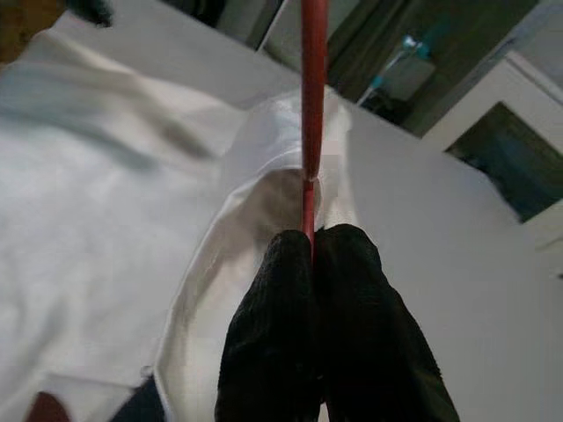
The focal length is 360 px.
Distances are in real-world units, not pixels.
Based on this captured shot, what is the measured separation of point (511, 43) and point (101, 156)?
132.7 cm

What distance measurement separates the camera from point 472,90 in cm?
82.4

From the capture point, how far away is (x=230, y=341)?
0.065 meters

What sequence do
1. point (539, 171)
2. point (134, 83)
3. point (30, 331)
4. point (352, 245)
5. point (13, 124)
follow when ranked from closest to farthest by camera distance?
1. point (352, 245)
2. point (30, 331)
3. point (13, 124)
4. point (134, 83)
5. point (539, 171)

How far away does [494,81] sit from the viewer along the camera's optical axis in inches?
31.42

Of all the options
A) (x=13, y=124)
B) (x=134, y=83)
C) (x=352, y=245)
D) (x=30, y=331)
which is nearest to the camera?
(x=352, y=245)

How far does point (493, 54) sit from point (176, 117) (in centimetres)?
127.1

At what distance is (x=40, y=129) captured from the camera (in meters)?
0.200

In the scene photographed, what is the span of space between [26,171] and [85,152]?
33 millimetres

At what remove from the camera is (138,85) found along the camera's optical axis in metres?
0.269

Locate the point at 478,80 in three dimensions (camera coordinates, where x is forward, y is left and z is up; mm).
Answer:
(833, -467, 302)

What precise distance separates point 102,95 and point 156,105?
36 millimetres

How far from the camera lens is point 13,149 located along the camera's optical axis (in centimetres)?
18.4

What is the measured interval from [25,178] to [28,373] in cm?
9.7

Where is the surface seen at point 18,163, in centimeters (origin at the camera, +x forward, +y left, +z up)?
(18.1, 13.6, 2.3)

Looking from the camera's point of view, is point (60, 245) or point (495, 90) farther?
point (495, 90)

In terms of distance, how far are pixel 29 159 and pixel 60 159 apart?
0.014m

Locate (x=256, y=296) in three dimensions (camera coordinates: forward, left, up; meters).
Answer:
(0.068, 0.005, -0.017)

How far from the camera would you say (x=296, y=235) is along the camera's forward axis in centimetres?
8.5

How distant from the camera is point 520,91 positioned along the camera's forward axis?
0.776 meters

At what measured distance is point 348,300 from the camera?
66 millimetres

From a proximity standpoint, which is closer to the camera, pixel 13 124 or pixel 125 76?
pixel 13 124

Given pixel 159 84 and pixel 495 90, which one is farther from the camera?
pixel 495 90
